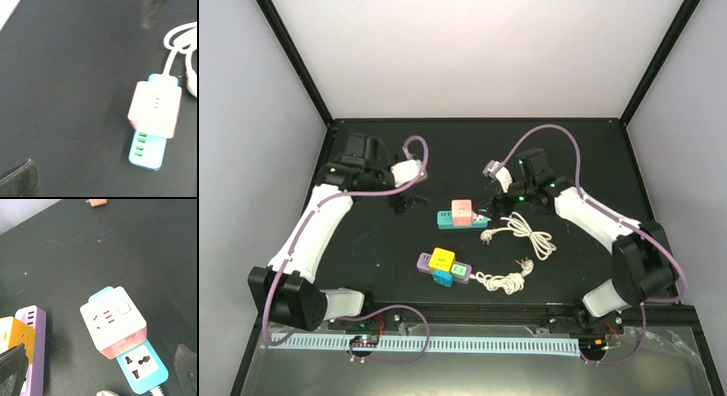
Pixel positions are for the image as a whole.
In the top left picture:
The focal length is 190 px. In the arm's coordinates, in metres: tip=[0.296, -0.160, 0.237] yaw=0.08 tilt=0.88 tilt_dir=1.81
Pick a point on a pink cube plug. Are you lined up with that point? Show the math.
Pink cube plug: at (155, 109)
Going straight down, the gripper lands at: (153, 187)
Error right in the picture ≈ 0.012 m
Error up in the picture ≈ 0.091 m
Picture right, in the arm's axes = (cos(yaw), sin(yaw)) = (cos(0.08), sin(0.08)) = (0.997, 0.080)
Picture up, in the arm's axes = (-sin(yaw), cos(yaw)) = (-0.080, 0.997)
Move = error right * picture right + error up * picture up = 0.012 * (0.997, 0.080) + 0.091 * (-0.080, 0.997) = (0.005, 0.092) m
Goal = tip + move = (0.296, -0.160) + (0.005, 0.092) = (0.301, -0.068) m
Length of the move = sqrt(0.005^2 + 0.092^2) = 0.092 m
Lined up (within 0.02 m)? 0.092 >= 0.02, so no
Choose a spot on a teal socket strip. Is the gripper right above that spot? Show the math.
Teal socket strip: at (147, 152)
Going straight down, the gripper lands at: (153, 187)
Error right in the picture ≈ -0.006 m
Error up in the picture ≈ 0.050 m
Picture right, in the arm's axes = (cos(yaw), sin(yaw)) = (cos(0.08), sin(0.08)) = (0.997, 0.080)
Picture up, in the arm's axes = (-sin(yaw), cos(yaw)) = (-0.080, 0.997)
Move = error right * picture right + error up * picture up = -0.006 * (0.997, 0.080) + 0.050 * (-0.080, 0.997) = (-0.010, 0.049) m
Goal = tip + move = (0.296, -0.160) + (-0.010, 0.049) = (0.286, -0.111) m
Length of the move = sqrt((-0.010)^2 + 0.049^2) = 0.050 m
Lined up (within 0.02 m)? 0.050 >= 0.02, so no
